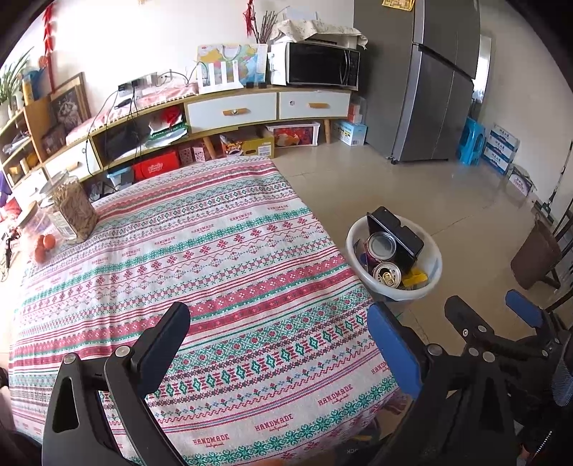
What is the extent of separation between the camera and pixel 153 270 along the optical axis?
304 mm

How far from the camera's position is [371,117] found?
1266 mm

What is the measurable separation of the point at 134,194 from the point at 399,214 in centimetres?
102.5

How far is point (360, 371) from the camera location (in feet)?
0.702

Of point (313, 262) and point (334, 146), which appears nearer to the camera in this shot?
point (313, 262)

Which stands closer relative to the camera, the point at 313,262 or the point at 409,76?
the point at 313,262

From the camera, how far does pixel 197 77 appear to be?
2.907ft

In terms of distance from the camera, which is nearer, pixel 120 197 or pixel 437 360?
pixel 437 360

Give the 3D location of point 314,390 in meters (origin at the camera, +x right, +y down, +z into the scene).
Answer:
(0.039, 0.163, 0.202)

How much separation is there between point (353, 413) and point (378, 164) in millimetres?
1385

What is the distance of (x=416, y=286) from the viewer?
352mm

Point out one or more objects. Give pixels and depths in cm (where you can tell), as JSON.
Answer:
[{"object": "brown bin", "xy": [533, 251]}, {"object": "glass jar", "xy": [72, 204]}, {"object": "patterned tablecloth", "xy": [214, 251], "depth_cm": 33.3}, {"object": "tray", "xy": [394, 233], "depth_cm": 32.2}, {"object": "can", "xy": [387, 274], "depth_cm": 33.2}]

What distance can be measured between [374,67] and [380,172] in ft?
2.426

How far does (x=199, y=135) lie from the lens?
3.350ft

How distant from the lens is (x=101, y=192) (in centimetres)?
85.6

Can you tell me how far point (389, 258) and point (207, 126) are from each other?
3.536 ft

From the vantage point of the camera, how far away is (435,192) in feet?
3.552

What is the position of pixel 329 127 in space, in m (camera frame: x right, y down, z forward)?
(0.335, -0.769, 1.322)
